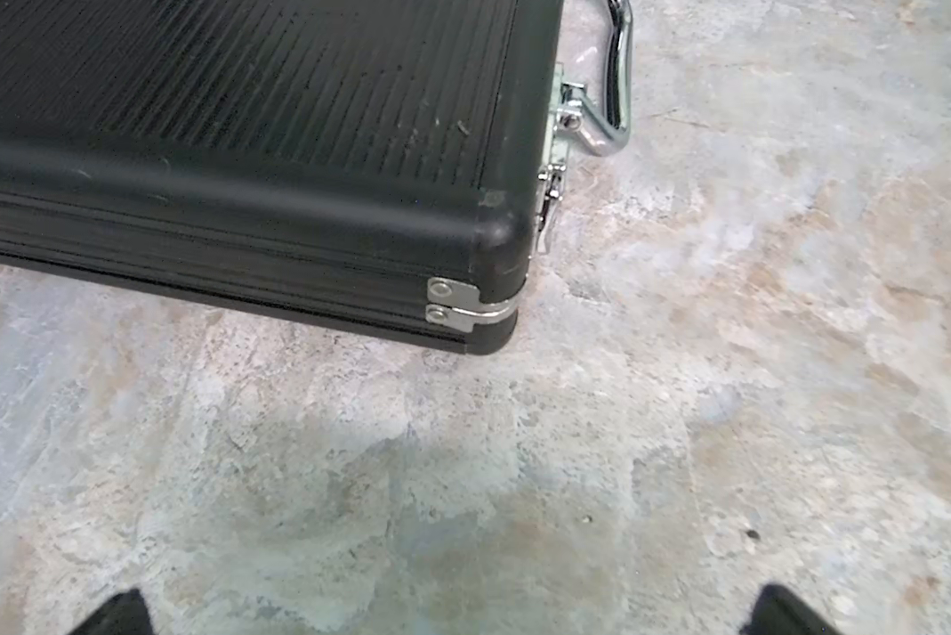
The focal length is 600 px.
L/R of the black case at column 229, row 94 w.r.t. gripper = left
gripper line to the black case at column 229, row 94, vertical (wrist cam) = up: 0.048 m
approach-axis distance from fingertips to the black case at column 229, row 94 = 0.132 m
